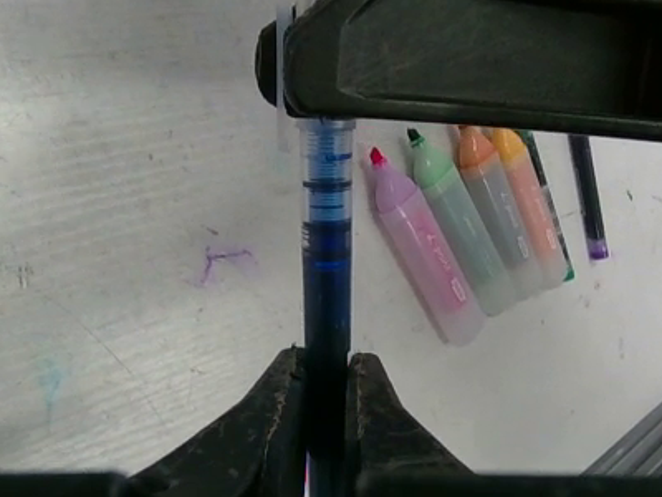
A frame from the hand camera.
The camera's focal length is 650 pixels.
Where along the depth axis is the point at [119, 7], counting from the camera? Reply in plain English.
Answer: The distance from the camera to the point at [119, 7] is 22.5 cm.
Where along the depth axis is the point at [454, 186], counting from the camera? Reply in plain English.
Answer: The distance from the camera to the point at [454, 186] is 30.3 cm.
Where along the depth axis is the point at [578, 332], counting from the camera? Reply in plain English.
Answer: The distance from the camera to the point at [578, 332] is 38.8 cm.
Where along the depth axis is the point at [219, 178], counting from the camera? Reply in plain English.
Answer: The distance from the camera to the point at [219, 178] is 24.4 cm.
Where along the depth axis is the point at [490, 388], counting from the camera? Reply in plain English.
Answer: The distance from the camera to the point at [490, 388] is 33.5 cm.
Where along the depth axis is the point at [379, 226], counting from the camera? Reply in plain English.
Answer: The distance from the camera to the point at [379, 226] is 29.2 cm.
